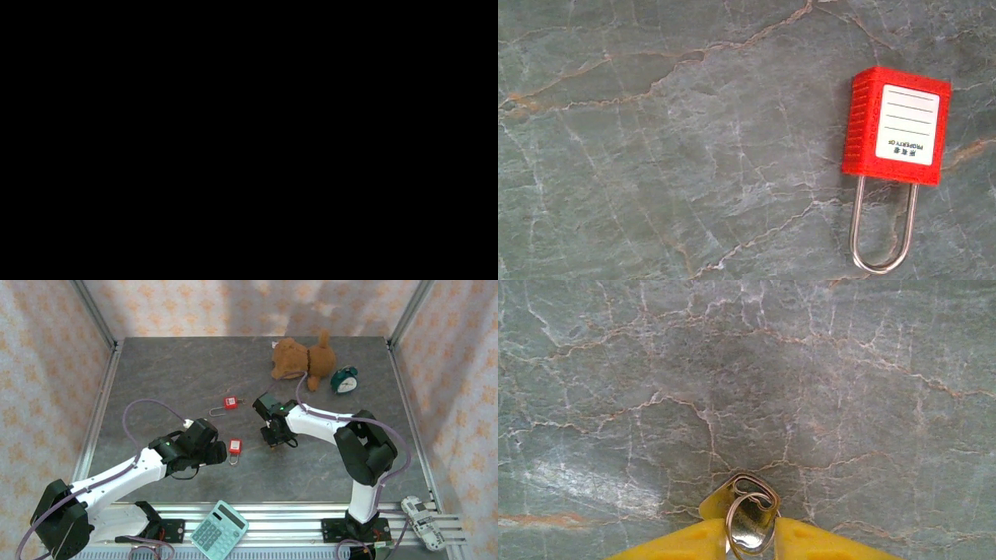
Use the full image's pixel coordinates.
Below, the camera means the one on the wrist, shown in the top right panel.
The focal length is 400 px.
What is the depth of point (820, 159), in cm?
17.8
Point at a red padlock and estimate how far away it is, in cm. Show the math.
Location: (895, 127)
Edges: (877, 274), (903, 72)
Size in the image = √((903 - 877)² + (274 - 72)²) = 204 px
Physical size ≈ 8.7 cm
Distance from the camera = focal length · physical size / size in the image = 400 · 8.7 / 204 = 17.1 cm
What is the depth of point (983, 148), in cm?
20.0
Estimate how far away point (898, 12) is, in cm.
18.6
